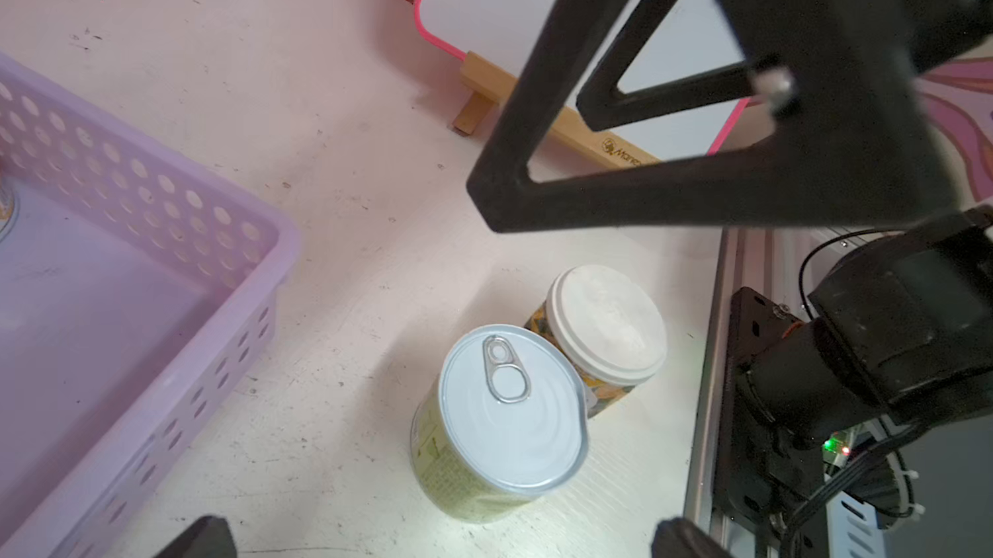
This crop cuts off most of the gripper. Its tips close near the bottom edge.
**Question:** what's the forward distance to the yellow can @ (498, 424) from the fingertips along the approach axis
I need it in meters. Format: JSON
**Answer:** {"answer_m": 0.085}

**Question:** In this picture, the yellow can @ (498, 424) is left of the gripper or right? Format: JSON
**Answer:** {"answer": "right"}

